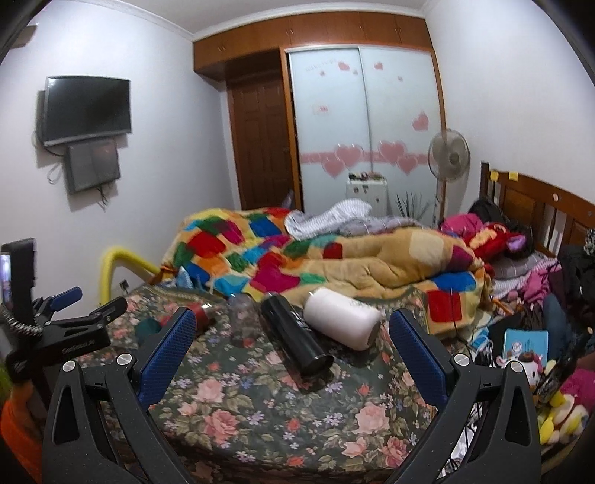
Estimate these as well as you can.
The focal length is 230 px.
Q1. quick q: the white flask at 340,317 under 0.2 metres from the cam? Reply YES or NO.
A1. NO

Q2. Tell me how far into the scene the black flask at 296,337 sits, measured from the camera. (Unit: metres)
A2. around 0.367 metres

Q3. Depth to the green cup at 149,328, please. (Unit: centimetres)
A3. around 40.1 centimetres

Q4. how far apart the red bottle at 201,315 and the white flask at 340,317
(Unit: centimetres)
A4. around 29.9 centimetres

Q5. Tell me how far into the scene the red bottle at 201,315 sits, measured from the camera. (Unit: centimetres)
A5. around 47.0 centimetres

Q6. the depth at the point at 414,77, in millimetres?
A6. around 1537 millimetres

